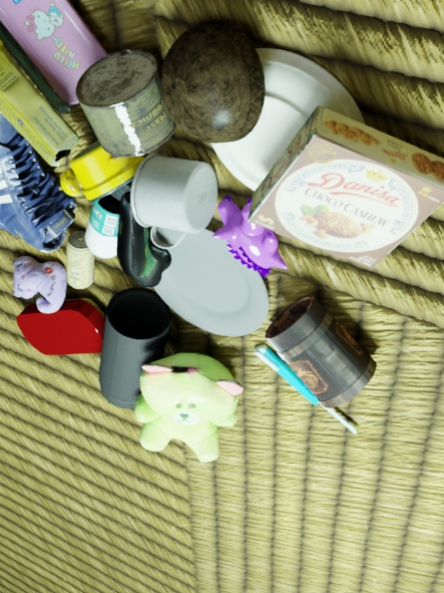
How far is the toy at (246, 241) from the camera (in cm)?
102.8
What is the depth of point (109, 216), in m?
1.119
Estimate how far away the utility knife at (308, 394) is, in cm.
117.4
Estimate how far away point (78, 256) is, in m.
1.230
